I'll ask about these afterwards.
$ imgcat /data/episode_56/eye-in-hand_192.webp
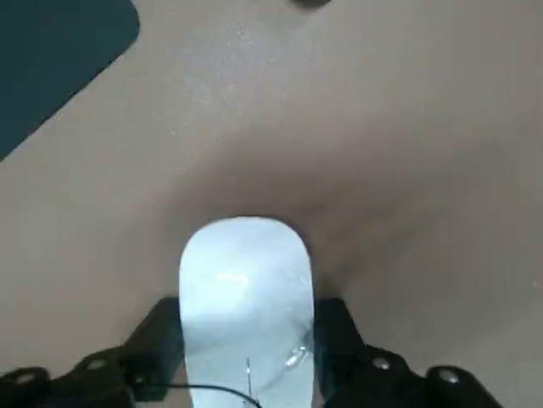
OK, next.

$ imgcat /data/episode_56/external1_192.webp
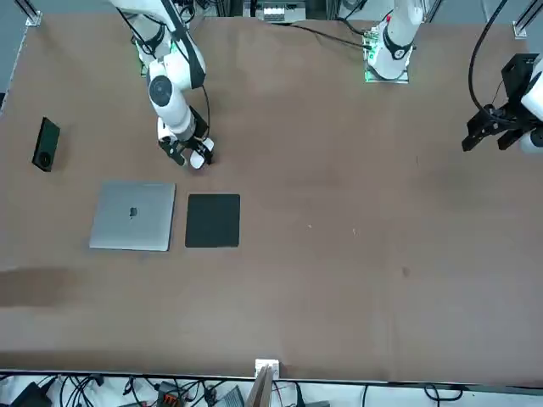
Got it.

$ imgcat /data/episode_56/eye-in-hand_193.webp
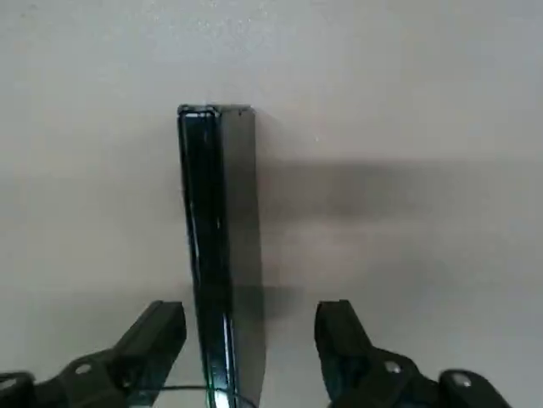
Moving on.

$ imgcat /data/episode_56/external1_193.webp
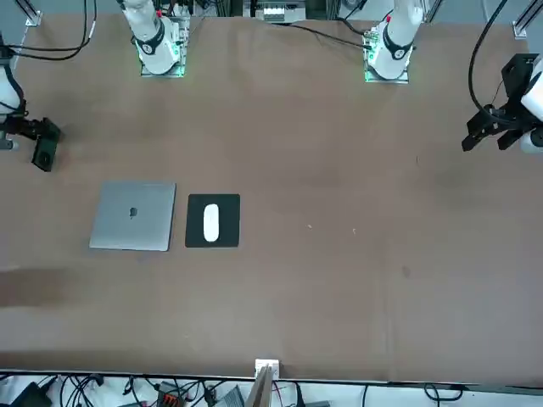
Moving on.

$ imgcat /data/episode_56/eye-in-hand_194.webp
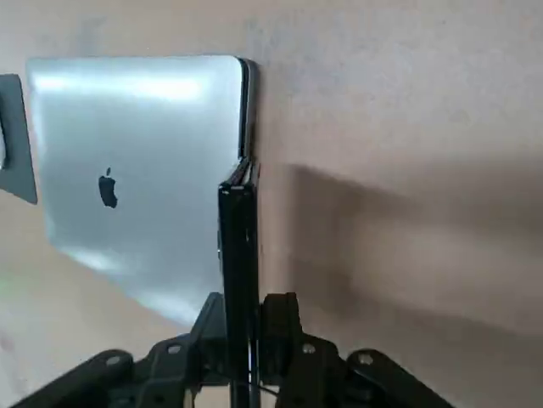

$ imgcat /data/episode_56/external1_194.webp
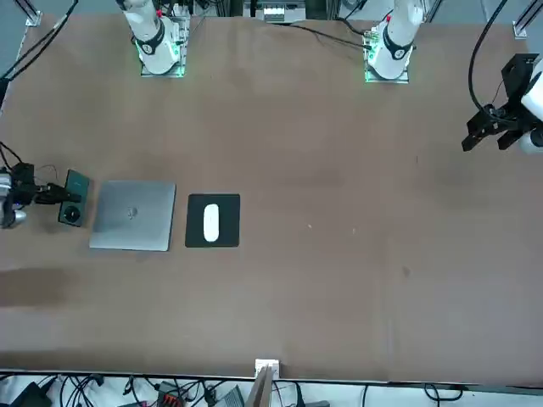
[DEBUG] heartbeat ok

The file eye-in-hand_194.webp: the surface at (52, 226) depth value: 388 millimeters
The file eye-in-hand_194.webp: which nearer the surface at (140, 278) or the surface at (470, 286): the surface at (470, 286)
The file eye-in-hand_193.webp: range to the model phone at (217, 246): 104 millimeters
